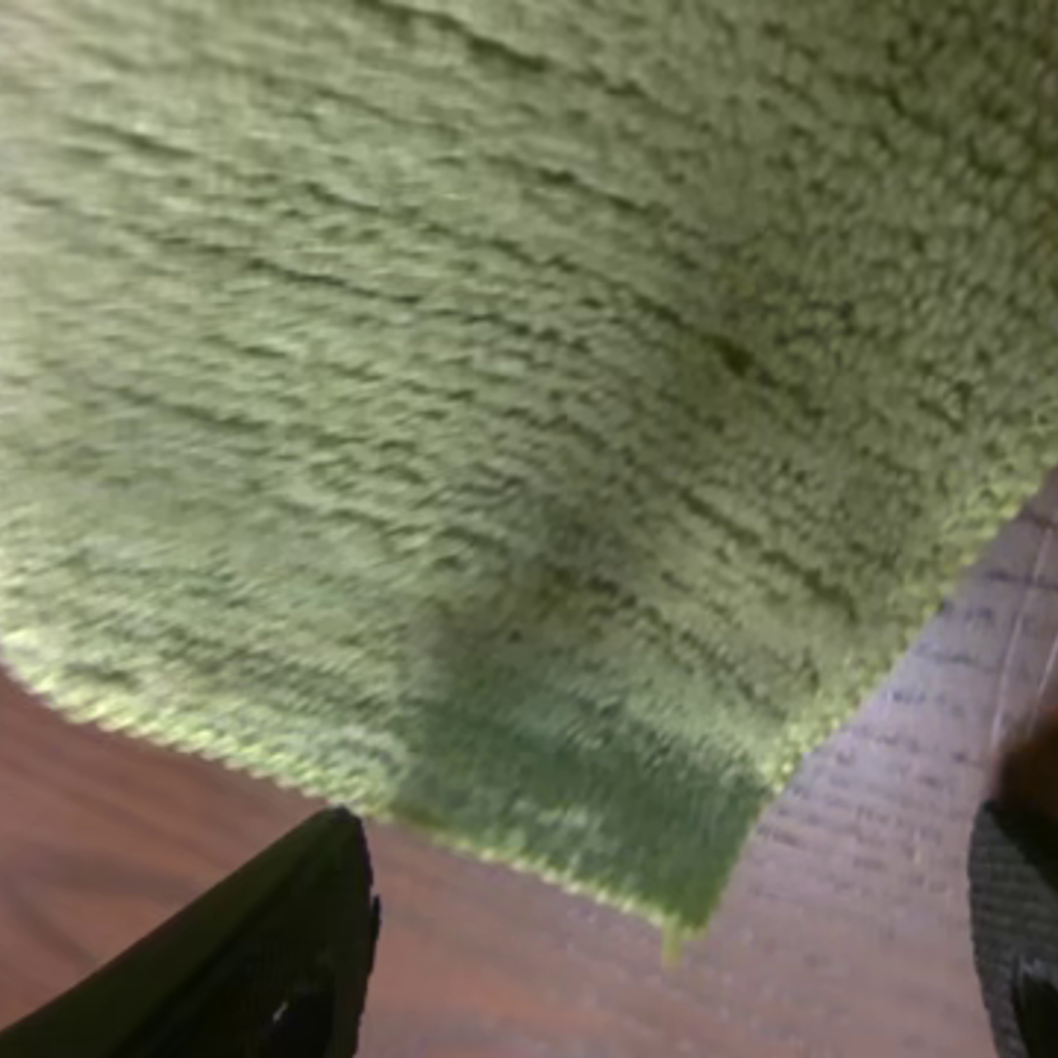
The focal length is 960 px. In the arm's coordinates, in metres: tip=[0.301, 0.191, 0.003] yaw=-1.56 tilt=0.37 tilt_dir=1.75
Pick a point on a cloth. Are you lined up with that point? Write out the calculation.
Cloth: at (462, 365)
Where the gripper would land: (686, 803)
Offset right in the image ~ -0.020 m
Offset up in the image ~ 0.048 m
Image right, in the arm's axes = (cos(yaw), sin(yaw)) = (cos(-1.56), sin(-1.56)) = (0.011, -1.000)
Image up, in the arm's axes = (-sin(yaw), cos(yaw)) = (1.000, 0.011)
Move = offset right * image right + offset up * image up = -0.020 * (0.011, -1.000) + 0.048 * (1.000, 0.011) = (0.048, 0.021) m
New position = tip + move = (0.301, 0.191) + (0.048, 0.021) = (0.349, 0.212) m
Distance to move = sqrt(0.048**2 + 0.021**2) = 0.052 m
Lined up (within 0.02 m)? 0.052 >= 0.02, so no
